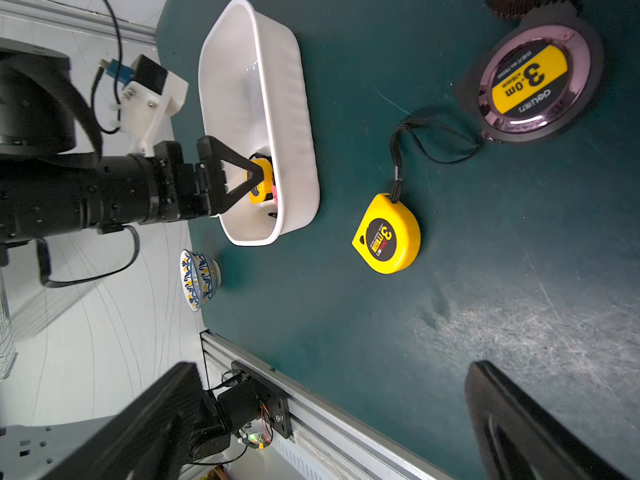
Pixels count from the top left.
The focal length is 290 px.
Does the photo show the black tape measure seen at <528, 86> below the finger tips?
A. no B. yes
A
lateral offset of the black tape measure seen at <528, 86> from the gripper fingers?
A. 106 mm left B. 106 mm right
B
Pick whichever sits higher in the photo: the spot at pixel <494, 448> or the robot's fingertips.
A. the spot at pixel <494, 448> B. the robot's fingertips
B
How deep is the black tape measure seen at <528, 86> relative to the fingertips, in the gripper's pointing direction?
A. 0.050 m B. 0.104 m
B
